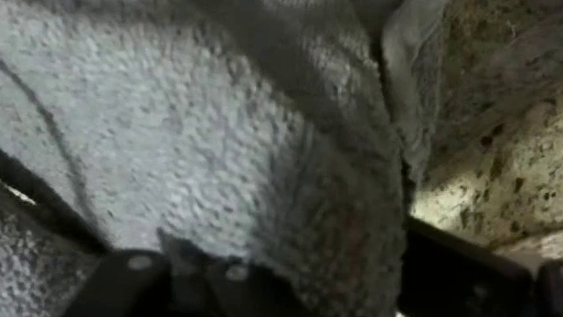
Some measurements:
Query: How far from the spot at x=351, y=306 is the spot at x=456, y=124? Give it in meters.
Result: About 0.410 meters.
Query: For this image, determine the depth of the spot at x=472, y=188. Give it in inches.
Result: About 18.4 inches.
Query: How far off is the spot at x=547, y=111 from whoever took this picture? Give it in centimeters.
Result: About 46.8 centimeters.
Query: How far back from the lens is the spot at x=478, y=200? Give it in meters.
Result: About 0.472 meters.
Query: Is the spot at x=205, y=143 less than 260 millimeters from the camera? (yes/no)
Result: Yes.
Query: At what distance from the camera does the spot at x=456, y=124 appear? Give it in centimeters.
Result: About 51.8 centimeters.
